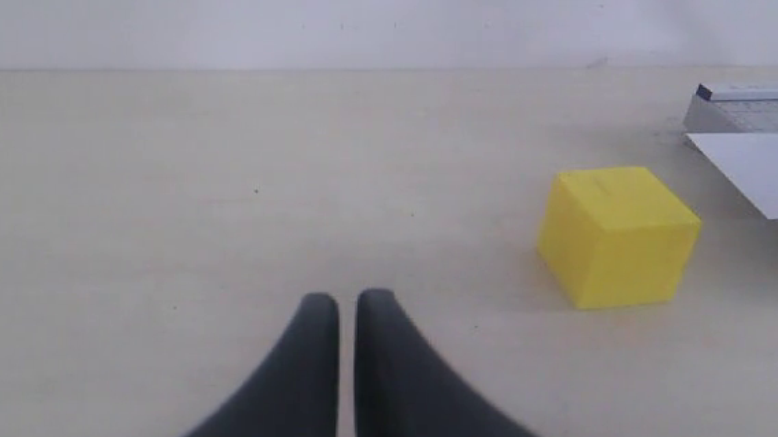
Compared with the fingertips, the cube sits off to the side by 143 mm right.
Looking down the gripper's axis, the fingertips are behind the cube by 231 mm.
